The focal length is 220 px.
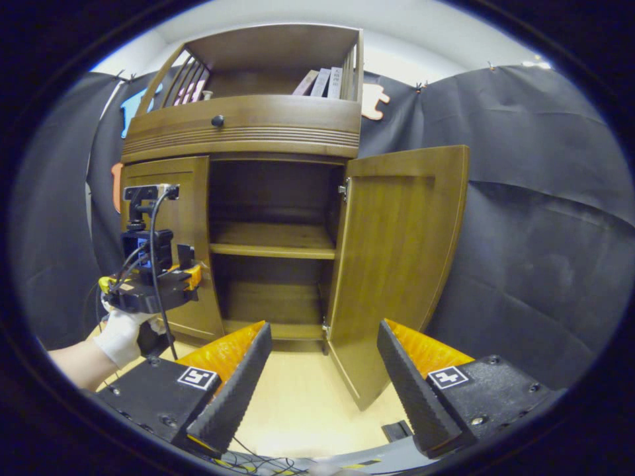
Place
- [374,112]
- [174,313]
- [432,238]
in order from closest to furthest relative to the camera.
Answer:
[432,238] → [174,313] → [374,112]

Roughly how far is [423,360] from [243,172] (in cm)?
77.1

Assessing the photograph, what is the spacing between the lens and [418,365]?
8.1cm

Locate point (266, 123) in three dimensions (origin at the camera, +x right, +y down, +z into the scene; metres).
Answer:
(-0.099, -0.248, 0.341)

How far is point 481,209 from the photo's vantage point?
0.603 meters

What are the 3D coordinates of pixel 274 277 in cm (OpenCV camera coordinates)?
(-17.6, 18.3, 84.2)

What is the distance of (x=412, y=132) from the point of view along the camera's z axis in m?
0.930

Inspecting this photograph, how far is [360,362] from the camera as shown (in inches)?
12.79

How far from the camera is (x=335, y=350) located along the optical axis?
0.470 metres

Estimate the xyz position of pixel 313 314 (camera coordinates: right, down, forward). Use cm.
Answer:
(-1.5, 28.3, 64.8)

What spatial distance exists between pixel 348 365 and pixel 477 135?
0.990 metres

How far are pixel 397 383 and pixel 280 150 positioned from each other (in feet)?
1.341

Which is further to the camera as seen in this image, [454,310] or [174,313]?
[454,310]

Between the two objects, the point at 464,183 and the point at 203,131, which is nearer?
the point at 464,183

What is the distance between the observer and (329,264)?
54.0cm

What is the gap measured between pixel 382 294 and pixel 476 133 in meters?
0.847

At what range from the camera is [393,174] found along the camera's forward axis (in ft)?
0.795

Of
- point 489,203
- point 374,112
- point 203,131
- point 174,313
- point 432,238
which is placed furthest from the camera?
point 374,112

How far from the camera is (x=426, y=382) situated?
64mm

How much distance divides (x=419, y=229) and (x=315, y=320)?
0.524 metres

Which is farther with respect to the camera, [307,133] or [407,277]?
[307,133]

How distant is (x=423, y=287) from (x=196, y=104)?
0.537 meters

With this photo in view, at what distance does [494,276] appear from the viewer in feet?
1.737
